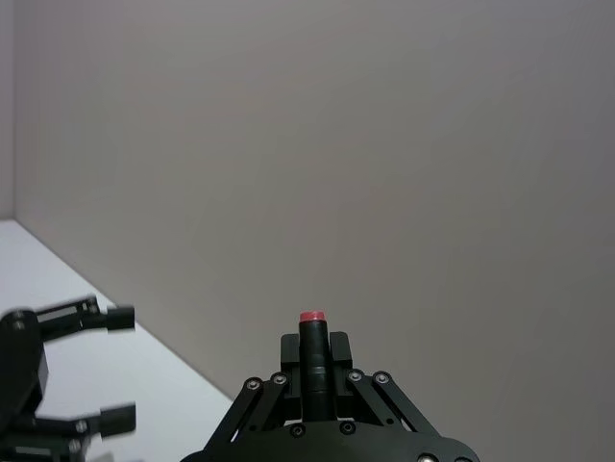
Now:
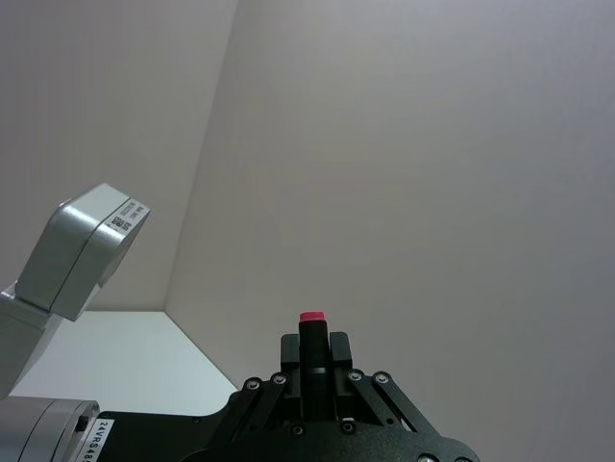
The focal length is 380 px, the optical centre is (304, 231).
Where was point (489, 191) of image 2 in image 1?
[297, 78]
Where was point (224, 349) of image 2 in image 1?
[82, 250]
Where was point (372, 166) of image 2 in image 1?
[195, 47]
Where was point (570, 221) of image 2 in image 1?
[358, 111]
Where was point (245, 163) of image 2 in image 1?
[69, 37]
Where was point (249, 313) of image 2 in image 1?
[99, 211]
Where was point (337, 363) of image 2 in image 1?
on the gripper
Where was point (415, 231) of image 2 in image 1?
[237, 121]
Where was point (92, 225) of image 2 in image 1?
out of view
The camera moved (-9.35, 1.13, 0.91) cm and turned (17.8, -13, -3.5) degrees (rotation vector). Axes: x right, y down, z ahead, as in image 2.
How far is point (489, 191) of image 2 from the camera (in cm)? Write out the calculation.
In image 1: (297, 78)
Lens distortion: small
With the camera's turn undone = (297, 78) rotated by (-17.8, 13, 3.5) degrees = (388, 204)
Parallax in x = 388 − 489 = -101 px
Pixels from centre = 388 − 304 = 84 px
Depth = (focal length × move right − pixels from centre × move ahead) / parallax = (380 × (-9.35) − 84 × 0.91) / (-101) = (-3553 − 76.44) / (-101) = -3629.44 / (-101) = 35.9 cm
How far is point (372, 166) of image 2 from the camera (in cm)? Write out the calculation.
In image 1: (195, 47)
Lens distortion: small
With the camera's turn undone = (195, 47) rotated by (-17.8, 13, 3.5) degrees = (297, 178)
Parallax in x = 297 − 372 = -75 px
Pixels from centre = 297 − 304 = -7 px
Depth = (focal length × move right − pixels from centre × move ahead) / parallax = (380 × (-9.35) − (-7) × 0.91) / (-75) = (-3553 − (-6.37)) / (-75) = -3546.63 / (-75) = 47.3 cm
